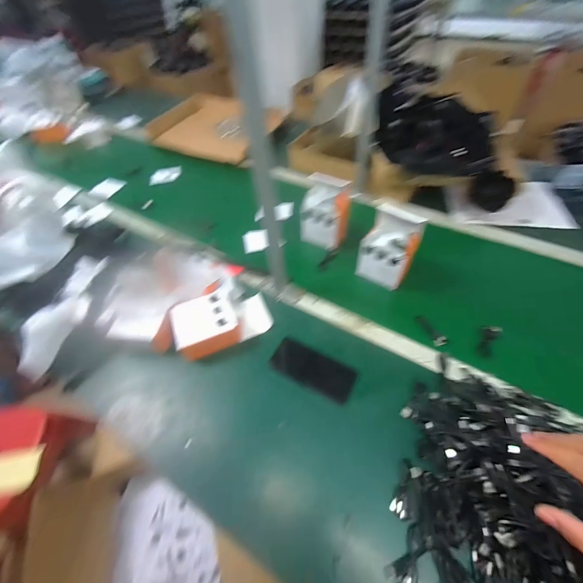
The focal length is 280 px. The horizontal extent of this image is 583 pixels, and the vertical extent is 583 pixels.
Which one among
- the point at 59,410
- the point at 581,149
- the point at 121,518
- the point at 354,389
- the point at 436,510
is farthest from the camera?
the point at 581,149

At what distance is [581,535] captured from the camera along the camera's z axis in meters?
0.224

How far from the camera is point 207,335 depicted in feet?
1.735

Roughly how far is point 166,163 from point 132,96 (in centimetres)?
79.5

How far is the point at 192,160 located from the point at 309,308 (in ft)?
2.714

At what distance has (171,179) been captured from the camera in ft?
3.253

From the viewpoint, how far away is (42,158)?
1.141 meters

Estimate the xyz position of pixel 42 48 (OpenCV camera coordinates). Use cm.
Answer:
(-125.9, -123.2, 143.2)

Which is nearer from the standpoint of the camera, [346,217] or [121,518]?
[346,217]

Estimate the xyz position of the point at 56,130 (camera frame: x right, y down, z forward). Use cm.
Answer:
(-95.0, -64.8, 114.1)

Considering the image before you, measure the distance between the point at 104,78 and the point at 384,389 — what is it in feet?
6.071

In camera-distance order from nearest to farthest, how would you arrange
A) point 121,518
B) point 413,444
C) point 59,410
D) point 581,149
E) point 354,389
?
point 413,444, point 354,389, point 59,410, point 121,518, point 581,149

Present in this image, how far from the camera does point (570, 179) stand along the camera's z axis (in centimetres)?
81.7

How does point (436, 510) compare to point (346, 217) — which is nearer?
point (436, 510)

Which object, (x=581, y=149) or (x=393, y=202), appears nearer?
(x=393, y=202)

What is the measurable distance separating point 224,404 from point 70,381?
300mm

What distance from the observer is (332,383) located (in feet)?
1.725

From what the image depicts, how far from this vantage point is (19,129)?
1053 millimetres

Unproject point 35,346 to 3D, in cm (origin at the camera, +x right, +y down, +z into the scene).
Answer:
(-44.8, 9.7, 49.6)

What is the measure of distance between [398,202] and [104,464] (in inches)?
46.65

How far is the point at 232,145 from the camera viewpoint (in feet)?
4.007

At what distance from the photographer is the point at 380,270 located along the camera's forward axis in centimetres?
63.0

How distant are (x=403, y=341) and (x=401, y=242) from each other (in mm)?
202
